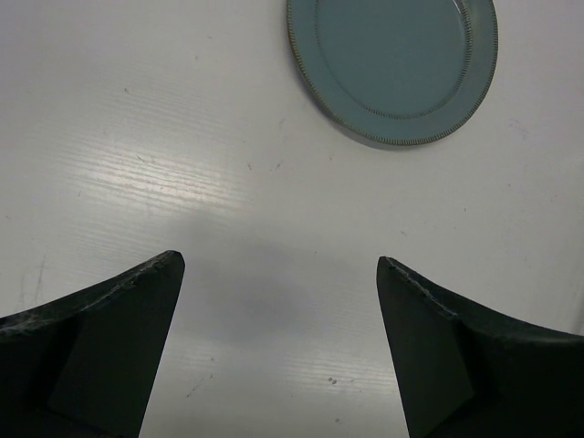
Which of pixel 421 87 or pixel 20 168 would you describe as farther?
pixel 421 87

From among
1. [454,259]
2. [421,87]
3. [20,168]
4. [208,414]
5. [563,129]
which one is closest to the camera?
[20,168]

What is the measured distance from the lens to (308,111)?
12.95 inches

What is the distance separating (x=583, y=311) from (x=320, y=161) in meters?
0.37

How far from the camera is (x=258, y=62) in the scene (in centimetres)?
31.6

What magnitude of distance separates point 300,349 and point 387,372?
96 mm

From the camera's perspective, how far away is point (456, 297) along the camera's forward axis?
0.10 metres

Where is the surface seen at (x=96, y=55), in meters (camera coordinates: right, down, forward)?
(-0.156, -0.134, 0.283)

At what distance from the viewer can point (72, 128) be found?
0.920 ft

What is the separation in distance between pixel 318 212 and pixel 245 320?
0.12 meters

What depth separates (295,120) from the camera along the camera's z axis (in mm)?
326

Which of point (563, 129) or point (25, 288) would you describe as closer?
point (25, 288)

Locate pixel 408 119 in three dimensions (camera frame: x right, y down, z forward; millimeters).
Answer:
(110, -98, 338)

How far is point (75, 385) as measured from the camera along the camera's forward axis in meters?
0.08

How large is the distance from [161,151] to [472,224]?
0.32m

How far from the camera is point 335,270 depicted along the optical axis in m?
0.34

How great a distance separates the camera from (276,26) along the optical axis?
0.32 m

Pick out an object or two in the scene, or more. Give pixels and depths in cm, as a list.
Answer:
- whole teal plate (391,65): 33.7 cm
